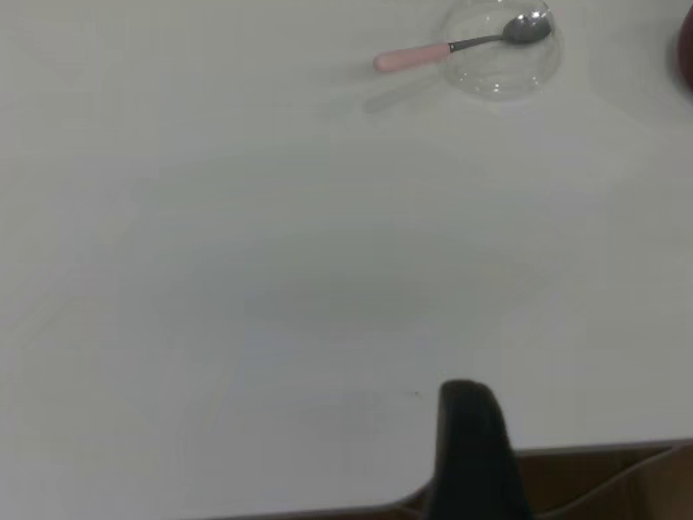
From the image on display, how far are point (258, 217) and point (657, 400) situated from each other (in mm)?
260

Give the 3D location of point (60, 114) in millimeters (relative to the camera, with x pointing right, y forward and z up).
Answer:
(-192, 552, 98)

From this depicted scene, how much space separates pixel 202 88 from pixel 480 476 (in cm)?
49.8

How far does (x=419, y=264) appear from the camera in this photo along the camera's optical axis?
0.50 m

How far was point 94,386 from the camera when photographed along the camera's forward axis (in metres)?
0.47

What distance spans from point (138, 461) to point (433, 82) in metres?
0.31

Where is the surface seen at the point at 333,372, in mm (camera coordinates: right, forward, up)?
(-8, 475, -65)

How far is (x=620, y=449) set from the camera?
0.46 m

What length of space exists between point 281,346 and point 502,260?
0.15 meters

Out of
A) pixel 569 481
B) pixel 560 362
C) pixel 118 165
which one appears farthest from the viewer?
pixel 569 481

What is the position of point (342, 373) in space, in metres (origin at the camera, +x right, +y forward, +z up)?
(-0.002, 0.475, -0.066)

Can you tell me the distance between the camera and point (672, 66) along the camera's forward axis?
56.5cm

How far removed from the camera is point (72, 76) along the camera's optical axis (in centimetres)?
56.5

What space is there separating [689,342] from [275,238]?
253 mm

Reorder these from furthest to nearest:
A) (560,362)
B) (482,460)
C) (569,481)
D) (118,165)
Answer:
(569,481)
(118,165)
(560,362)
(482,460)

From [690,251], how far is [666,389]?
0.09 m

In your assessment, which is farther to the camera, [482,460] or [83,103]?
[83,103]

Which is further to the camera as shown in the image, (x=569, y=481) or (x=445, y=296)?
(x=569, y=481)

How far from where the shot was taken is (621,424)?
0.46m

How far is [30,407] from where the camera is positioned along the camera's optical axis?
1.533 feet

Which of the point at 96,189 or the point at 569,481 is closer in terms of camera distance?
the point at 96,189

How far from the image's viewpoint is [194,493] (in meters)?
0.45

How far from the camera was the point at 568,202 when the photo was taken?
52.2cm
